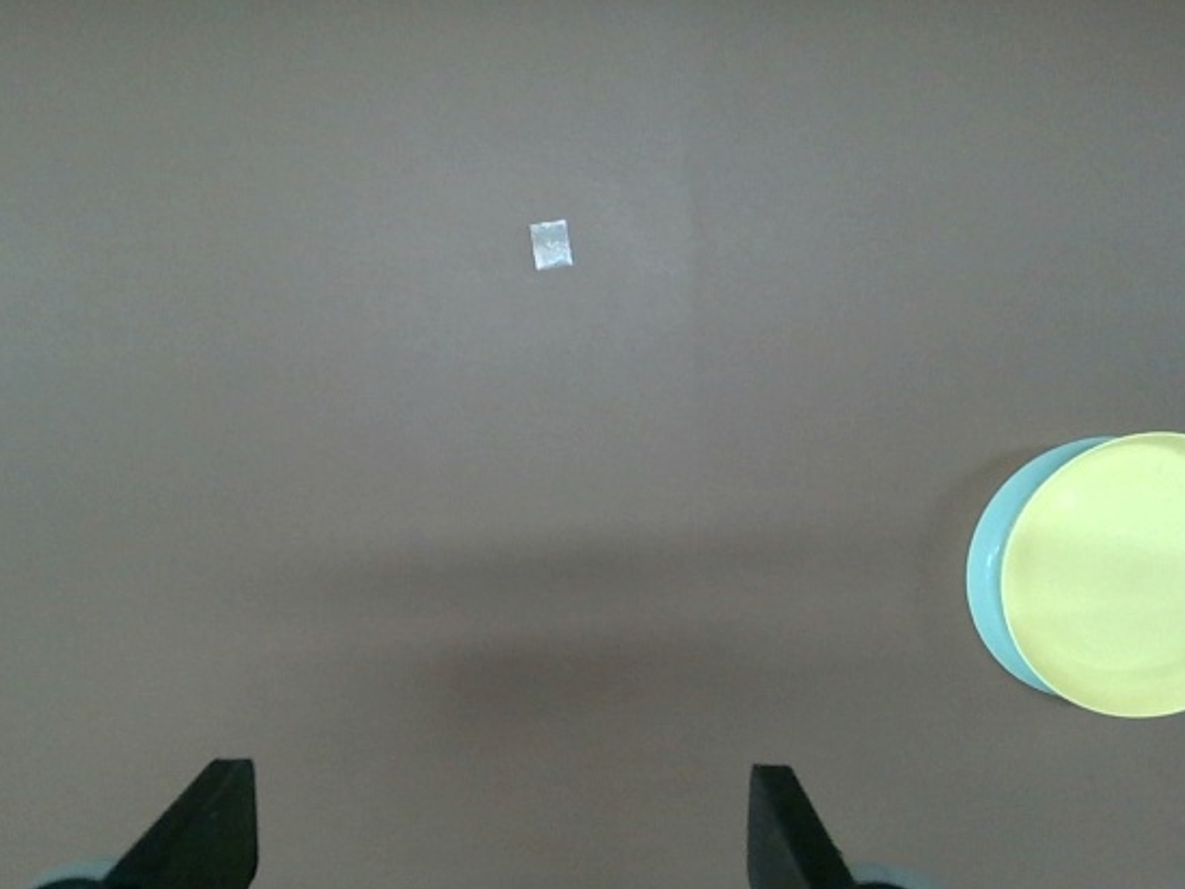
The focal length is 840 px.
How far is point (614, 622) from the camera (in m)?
0.56
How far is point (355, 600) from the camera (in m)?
0.56
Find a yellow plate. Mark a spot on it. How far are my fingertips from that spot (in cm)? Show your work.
Where the fingertips would meet: pixel (504, 782), depth ~ 16.4 cm
Yellow plate: pixel (1123, 549), depth ~ 53.6 cm
Forward = object depth - fingertip depth = 53.6 - 16.4 = 37.2 cm
Right of the fingertips ~ 37.6 cm
Down from the fingertips ~ -0.9 cm
Straight-line distance = sqrt(forward**2 + right**2 + down**2) = sqrt(37.2**2 + 37.6**2 + (-0.9)**2) = 52.9 cm
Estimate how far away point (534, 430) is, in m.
0.55
